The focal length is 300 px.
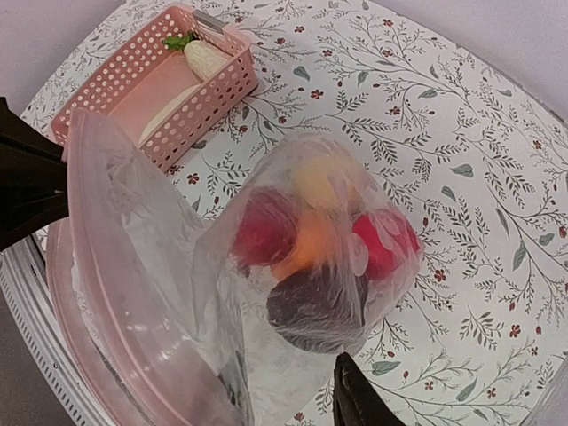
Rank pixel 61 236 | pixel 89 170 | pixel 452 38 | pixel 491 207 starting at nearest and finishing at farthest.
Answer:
pixel 89 170 < pixel 61 236 < pixel 491 207 < pixel 452 38

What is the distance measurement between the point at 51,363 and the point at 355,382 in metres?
0.527

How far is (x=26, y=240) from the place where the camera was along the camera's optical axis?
418 mm

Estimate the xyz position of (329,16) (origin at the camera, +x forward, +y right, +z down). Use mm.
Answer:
(428, 74, -323)

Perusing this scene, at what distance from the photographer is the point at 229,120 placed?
40.0 cm

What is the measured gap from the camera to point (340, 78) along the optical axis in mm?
390

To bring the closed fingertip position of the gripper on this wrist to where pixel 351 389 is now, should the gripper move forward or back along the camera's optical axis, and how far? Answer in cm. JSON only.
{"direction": "back", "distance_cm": 2.4}

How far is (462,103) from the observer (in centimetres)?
35.2

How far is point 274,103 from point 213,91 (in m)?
0.089

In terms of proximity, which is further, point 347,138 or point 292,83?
point 292,83

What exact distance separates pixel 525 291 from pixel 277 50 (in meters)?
0.483

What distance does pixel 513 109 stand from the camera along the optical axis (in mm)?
337

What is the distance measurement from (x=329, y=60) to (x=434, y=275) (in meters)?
0.323

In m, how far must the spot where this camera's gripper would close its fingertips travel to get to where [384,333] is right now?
0.245

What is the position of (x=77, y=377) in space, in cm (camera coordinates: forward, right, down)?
(33.5, -31.4, 25.2)

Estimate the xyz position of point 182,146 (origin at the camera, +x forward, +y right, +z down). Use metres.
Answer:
(0.380, -0.136, -0.085)

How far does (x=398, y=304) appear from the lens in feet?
0.994

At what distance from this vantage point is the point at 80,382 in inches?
13.10

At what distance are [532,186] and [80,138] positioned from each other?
0.455m

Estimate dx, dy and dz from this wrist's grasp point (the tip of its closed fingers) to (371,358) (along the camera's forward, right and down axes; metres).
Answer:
(0.201, 0.092, 0.107)

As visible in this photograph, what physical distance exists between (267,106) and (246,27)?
0.186 m

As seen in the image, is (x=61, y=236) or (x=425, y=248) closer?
(x=61, y=236)

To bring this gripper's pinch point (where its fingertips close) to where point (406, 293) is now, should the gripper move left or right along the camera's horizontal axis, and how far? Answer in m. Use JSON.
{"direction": "right", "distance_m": 0.131}

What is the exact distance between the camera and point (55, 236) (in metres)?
0.132

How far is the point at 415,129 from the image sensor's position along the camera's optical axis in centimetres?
35.3

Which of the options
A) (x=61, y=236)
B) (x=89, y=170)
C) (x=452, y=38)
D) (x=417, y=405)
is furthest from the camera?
(x=452, y=38)

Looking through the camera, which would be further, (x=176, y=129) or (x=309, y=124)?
(x=309, y=124)
